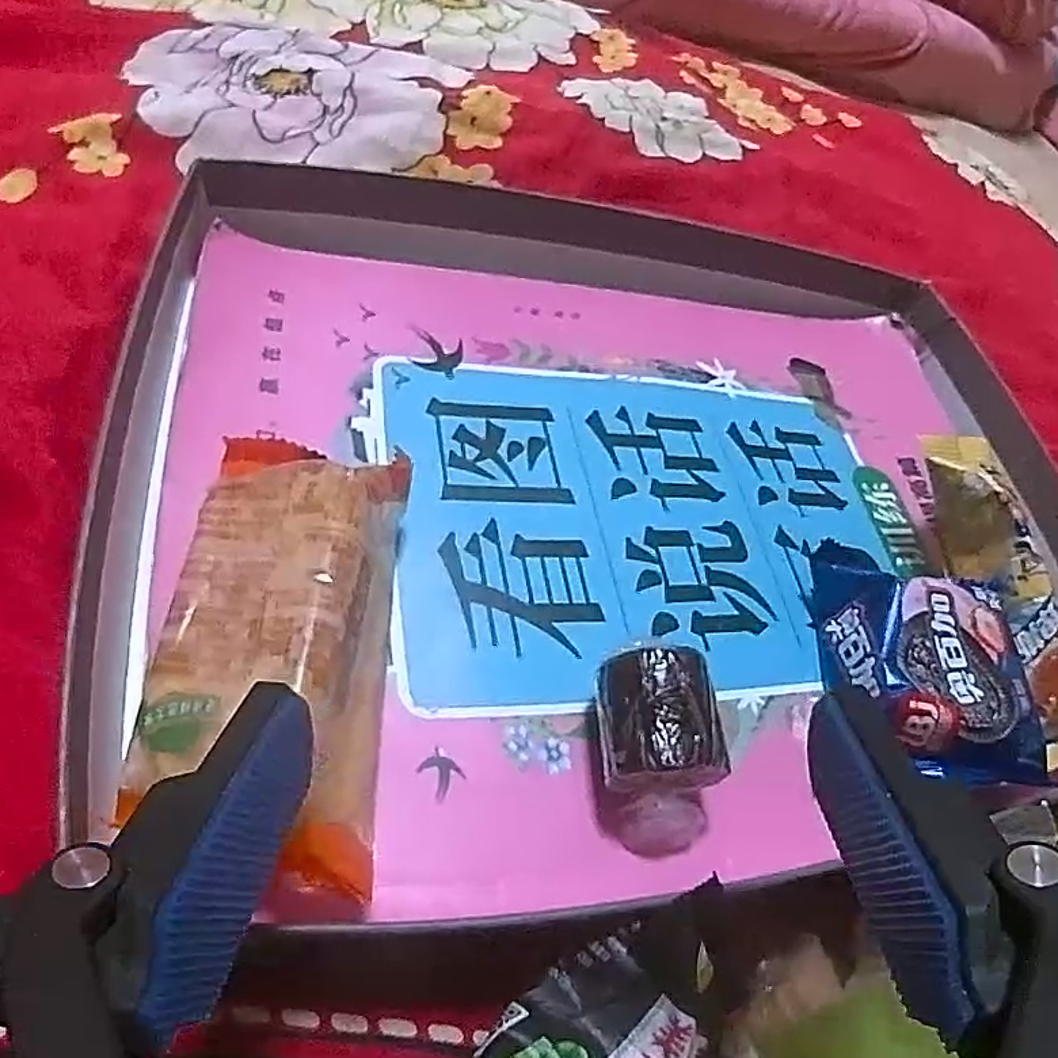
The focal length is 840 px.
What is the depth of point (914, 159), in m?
0.510
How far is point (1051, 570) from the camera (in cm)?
27.3
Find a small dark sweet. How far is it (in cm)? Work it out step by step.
Position in the image: (655, 719)
Opposite edges: (648, 643), (668, 790)
Size in the image = √((668 - 648)² + (790 - 643)²) = 148 px
Real size ≈ 3.2 cm
Depth = focal length · real size / size in the image = 840 · 3.2 / 148 = 18.2 cm
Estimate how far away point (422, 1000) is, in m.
0.133
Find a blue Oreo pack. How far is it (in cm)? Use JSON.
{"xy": [927, 646], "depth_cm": 20.4}
